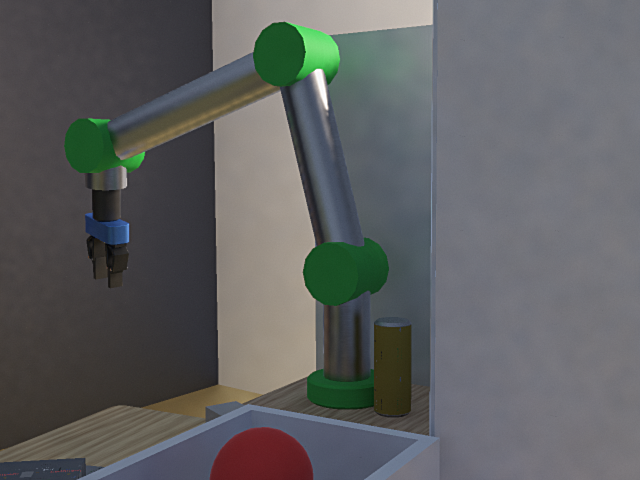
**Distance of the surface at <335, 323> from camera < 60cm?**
no

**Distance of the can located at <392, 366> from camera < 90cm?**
no

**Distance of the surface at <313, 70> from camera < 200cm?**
yes

